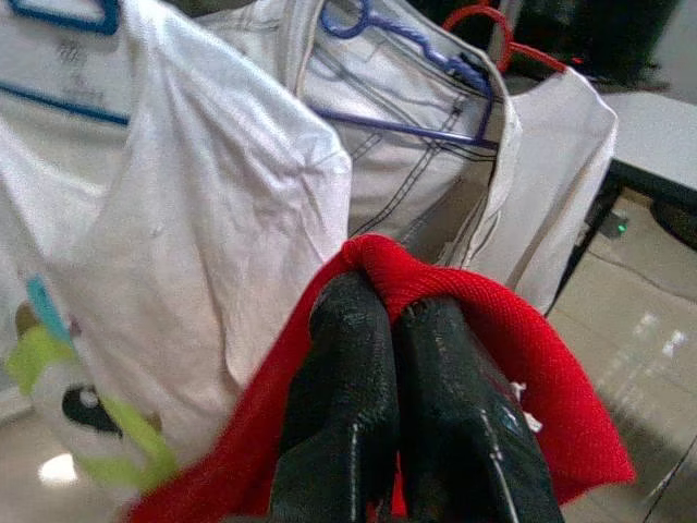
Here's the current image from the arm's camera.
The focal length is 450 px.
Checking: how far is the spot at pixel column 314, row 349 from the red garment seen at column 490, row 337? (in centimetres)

3.4

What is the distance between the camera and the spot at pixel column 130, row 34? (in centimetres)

23.6

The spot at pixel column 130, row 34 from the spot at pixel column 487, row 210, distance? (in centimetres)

27.0

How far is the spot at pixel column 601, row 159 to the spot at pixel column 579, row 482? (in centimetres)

49.8

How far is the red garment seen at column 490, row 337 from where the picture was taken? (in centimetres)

8.3

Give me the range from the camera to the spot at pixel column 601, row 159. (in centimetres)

49.2

